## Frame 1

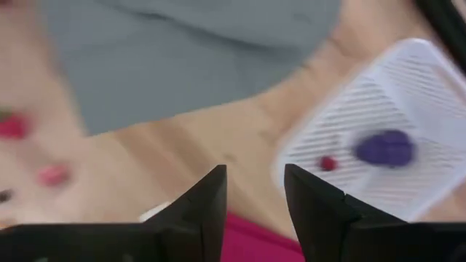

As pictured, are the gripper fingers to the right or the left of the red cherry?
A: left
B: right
A
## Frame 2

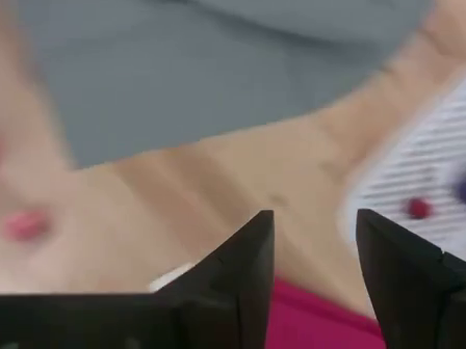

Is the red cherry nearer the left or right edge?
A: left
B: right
B
